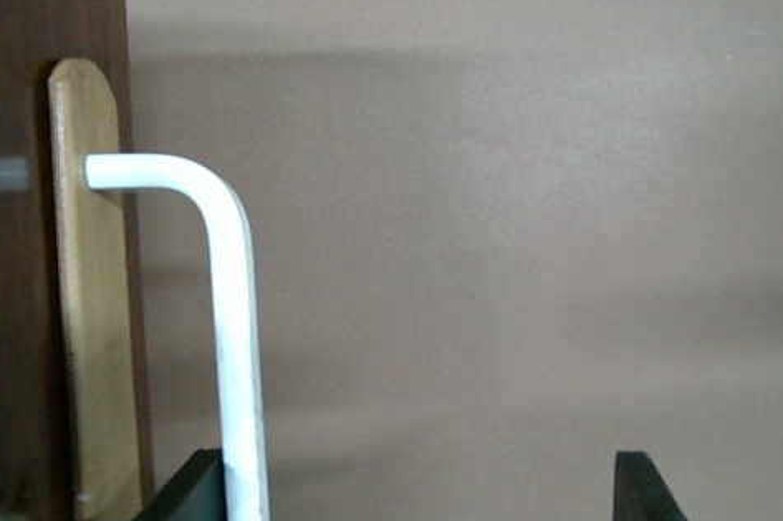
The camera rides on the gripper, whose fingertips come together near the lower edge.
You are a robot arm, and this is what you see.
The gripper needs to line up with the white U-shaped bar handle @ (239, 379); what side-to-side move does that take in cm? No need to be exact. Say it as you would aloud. Four centimetres to the left.
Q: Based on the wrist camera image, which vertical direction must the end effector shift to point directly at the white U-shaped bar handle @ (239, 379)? Up.
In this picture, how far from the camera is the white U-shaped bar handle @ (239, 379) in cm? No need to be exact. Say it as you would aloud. Fourteen centimetres.
